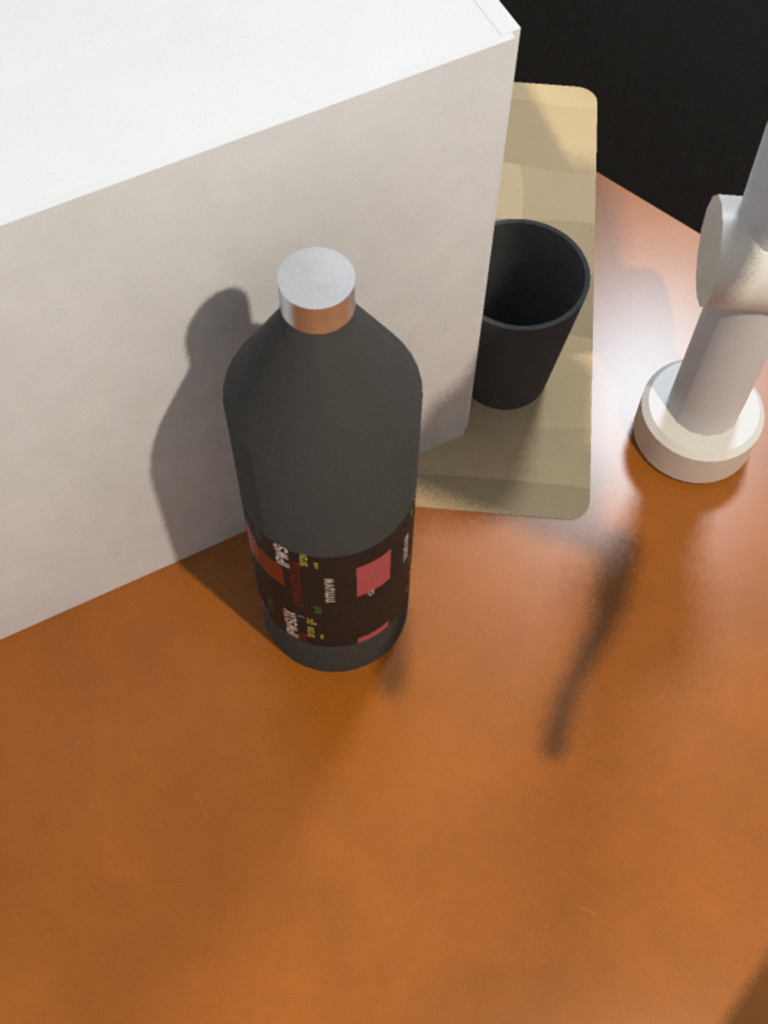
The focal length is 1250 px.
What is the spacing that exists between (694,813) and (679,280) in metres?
0.375

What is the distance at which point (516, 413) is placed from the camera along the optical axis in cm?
81.9

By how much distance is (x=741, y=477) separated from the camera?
31.45 inches

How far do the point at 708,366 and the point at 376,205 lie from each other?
0.799 feet

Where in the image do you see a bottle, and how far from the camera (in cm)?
(327, 466), 52.6 cm

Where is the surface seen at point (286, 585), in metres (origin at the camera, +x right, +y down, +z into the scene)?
(-0.050, 0.038, 0.639)

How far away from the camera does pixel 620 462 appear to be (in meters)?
0.803

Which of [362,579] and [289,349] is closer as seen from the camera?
[289,349]

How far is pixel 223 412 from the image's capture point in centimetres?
65.5

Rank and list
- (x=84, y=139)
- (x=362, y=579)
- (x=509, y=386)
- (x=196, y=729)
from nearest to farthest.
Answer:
1. (x=84, y=139)
2. (x=362, y=579)
3. (x=196, y=729)
4. (x=509, y=386)

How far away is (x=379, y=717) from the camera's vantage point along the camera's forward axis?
0.722 metres

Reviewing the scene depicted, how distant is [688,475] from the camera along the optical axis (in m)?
0.786

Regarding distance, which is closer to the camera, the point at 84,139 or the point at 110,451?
the point at 84,139

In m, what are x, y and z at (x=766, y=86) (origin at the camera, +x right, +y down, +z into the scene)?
(0.309, -0.344, 1.010)

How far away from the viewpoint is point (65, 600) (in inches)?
29.13

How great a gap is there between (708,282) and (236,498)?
0.292 meters

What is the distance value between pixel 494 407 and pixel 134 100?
36.9 centimetres

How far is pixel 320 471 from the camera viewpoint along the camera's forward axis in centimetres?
52.7
